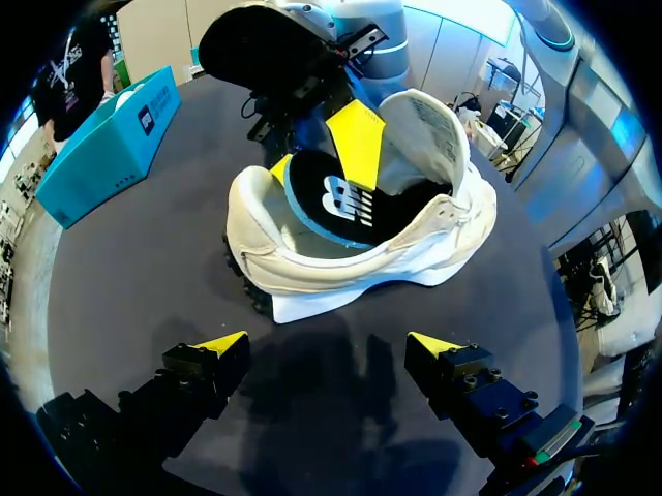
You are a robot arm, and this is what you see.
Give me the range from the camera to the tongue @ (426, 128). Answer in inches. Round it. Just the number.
4
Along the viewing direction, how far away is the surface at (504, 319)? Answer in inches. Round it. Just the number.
7
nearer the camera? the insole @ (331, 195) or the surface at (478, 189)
insole @ (331, 195)
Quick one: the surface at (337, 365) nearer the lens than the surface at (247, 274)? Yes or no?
no
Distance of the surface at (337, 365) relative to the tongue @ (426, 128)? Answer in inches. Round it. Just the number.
7
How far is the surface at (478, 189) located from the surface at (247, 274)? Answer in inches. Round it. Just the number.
9
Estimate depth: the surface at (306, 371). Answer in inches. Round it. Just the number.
6
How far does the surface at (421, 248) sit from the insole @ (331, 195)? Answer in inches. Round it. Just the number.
3
